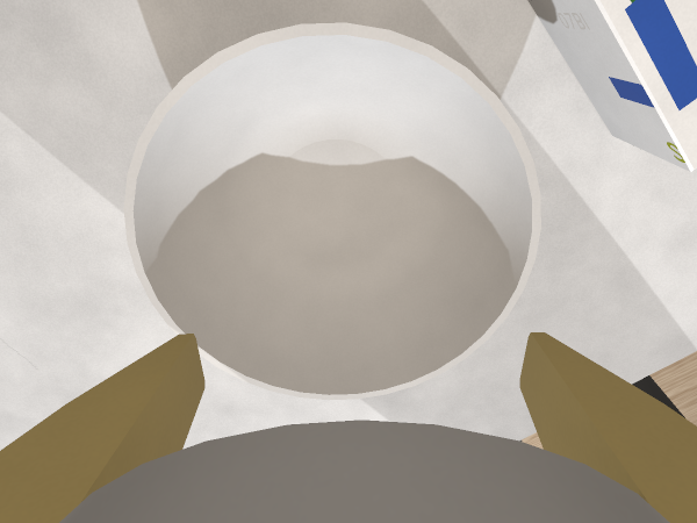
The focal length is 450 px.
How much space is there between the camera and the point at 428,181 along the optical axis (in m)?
0.185

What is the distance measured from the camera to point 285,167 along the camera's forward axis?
184 millimetres

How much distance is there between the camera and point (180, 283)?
0.176 metres

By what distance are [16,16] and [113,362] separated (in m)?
0.160

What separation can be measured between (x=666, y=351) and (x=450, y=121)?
185 millimetres

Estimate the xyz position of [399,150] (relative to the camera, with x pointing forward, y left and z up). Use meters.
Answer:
(0.180, -0.020, 0.045)

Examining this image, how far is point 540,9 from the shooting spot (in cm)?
15.4

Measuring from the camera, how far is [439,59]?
0.127 meters

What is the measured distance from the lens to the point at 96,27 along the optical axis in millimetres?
162

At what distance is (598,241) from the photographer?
20.6cm

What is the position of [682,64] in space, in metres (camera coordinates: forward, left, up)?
(0.124, -0.094, 0.055)

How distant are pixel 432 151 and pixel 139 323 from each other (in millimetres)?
164

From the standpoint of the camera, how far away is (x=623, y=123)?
162mm

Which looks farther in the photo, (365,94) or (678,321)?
(678,321)

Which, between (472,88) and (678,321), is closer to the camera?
(472,88)

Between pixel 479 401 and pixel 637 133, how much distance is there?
0.529 feet
